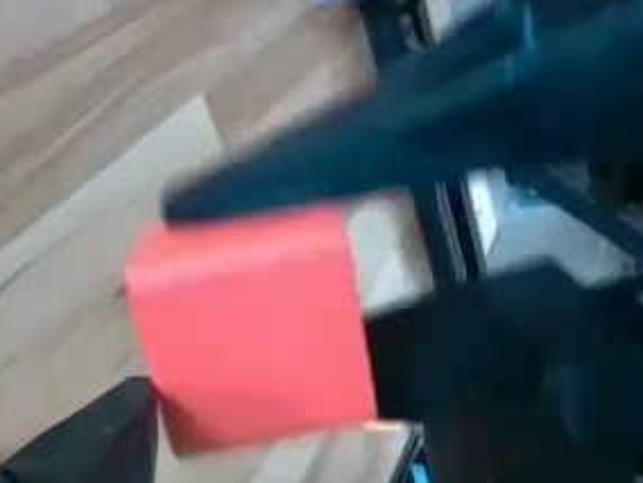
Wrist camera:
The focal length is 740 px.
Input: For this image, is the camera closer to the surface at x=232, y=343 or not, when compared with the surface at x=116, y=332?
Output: yep
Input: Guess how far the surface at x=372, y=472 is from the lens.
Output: 0.502 metres
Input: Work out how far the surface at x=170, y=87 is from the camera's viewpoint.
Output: 0.336 metres
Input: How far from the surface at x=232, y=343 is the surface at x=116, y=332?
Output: 0.207 metres
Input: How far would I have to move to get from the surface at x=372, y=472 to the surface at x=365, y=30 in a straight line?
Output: 0.305 metres
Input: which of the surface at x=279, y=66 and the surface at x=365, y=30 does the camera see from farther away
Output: the surface at x=365, y=30
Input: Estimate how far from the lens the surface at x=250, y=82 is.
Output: 0.394 metres
